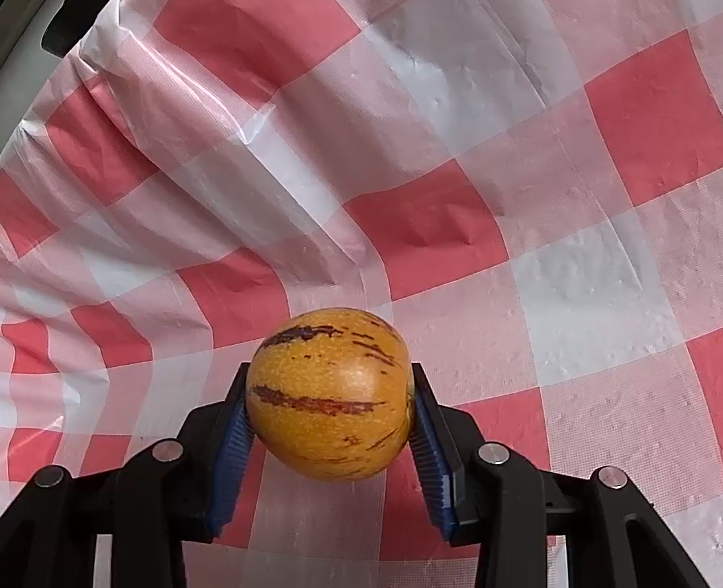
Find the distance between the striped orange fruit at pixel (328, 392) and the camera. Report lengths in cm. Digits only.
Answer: 8.8
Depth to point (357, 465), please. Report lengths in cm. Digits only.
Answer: 9.1
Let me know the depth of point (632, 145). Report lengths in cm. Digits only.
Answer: 12.2
